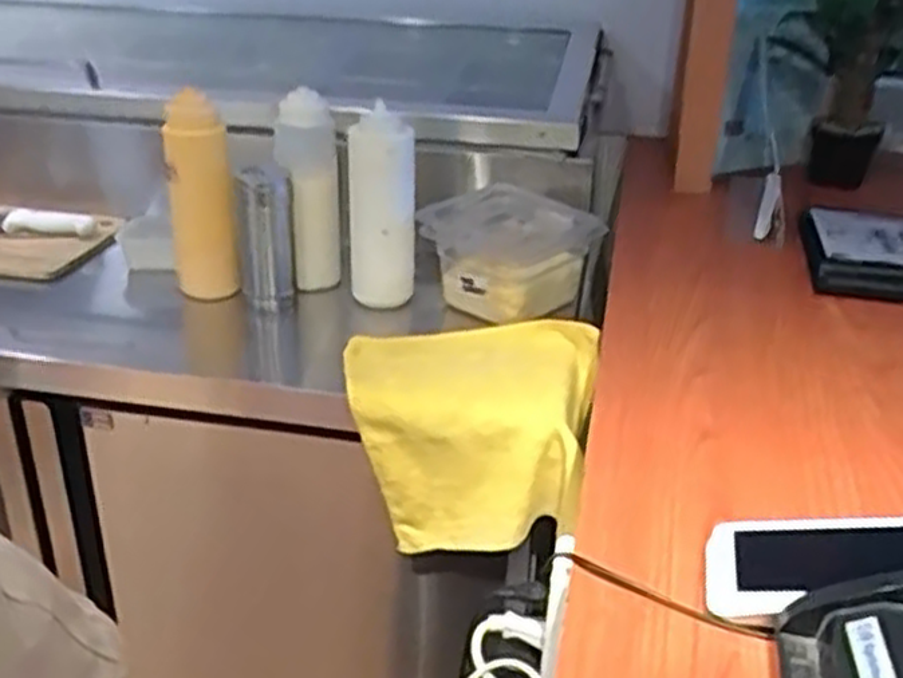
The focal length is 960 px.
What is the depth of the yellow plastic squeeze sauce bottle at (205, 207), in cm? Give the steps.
Edges: (188, 86), (212, 300)
Actual size ≈ 24.5 cm
Size in pixels = √((212 - 188)² + (300 - 86)²) = 215 px
Distance from the camera = focal length · actual size / size in pixels = 960 · 24.5 / 215 = 109.4 cm
